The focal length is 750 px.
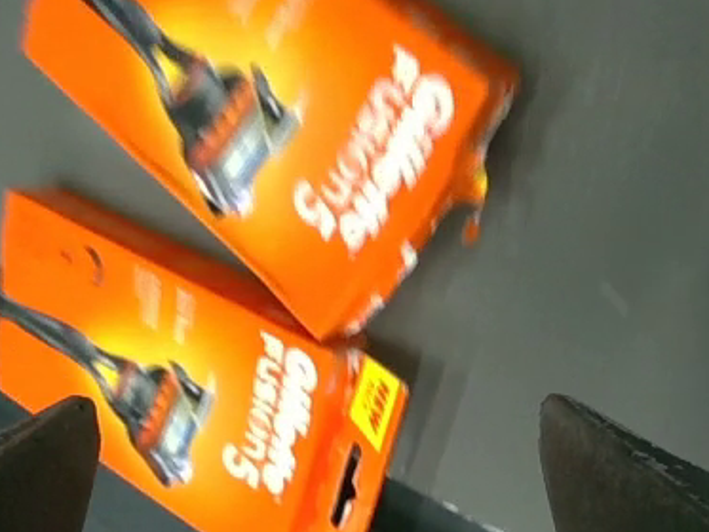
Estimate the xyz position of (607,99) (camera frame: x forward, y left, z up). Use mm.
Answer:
(210, -70, 46)

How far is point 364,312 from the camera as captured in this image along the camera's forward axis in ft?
0.790

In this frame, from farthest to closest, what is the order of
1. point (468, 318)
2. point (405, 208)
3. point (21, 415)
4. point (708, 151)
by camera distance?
point (21, 415) → point (468, 318) → point (405, 208) → point (708, 151)

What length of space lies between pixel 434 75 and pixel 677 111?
0.214ft

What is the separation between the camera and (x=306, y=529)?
0.271 metres

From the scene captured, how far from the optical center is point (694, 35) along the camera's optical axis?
19.6cm

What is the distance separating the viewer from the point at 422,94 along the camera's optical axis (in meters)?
0.212

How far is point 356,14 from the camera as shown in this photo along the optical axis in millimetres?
217

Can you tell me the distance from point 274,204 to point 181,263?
5.8cm

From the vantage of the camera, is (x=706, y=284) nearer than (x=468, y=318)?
Yes

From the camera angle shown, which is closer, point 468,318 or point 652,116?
point 652,116

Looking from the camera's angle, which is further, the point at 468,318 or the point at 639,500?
the point at 468,318

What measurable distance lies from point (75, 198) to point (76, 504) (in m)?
0.221

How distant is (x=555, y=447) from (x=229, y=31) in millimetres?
170

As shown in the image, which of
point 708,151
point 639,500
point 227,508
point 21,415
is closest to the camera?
point 639,500

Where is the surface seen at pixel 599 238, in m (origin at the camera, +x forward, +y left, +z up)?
(0.217, -0.071, 0.008)

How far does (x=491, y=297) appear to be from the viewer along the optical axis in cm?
23.8

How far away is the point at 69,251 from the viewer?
30.7 cm

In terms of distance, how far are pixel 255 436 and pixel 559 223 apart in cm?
13.2

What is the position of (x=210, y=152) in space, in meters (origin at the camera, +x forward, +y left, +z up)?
(0.260, 0.050, 0.039)

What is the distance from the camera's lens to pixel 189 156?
0.265 m

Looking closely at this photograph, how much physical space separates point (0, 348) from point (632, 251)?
28.1cm

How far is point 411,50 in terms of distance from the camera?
0.692 feet
